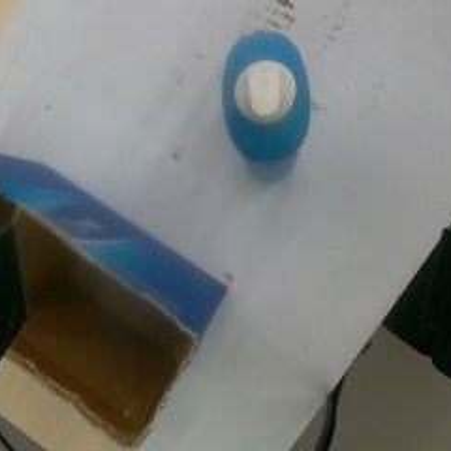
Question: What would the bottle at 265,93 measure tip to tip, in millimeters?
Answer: ~80 millimeters

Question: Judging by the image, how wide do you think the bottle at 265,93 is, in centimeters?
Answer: ~5.0 centimeters

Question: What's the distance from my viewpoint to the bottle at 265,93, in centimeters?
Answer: ~21.1 centimeters

